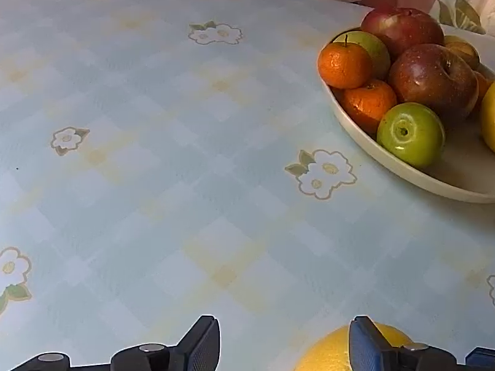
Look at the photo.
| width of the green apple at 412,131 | 42 mm |
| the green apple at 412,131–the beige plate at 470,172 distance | 80 mm |
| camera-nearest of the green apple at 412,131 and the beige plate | the green apple |
